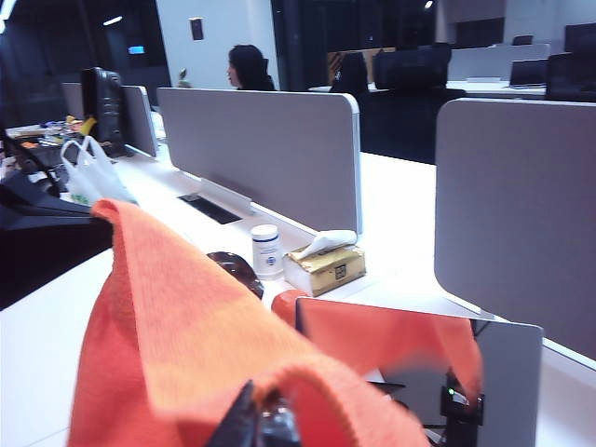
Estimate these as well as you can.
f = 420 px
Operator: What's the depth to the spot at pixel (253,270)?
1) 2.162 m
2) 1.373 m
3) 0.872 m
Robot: 3
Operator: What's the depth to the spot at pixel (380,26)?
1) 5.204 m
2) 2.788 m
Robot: 1
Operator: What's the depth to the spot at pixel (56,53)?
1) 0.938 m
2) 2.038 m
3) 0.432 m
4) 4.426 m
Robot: 4
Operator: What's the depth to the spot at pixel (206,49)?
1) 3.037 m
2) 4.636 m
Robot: 2
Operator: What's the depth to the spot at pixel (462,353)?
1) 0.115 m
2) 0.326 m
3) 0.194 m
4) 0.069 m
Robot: 2
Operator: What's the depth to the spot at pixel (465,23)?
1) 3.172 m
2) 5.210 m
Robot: 2
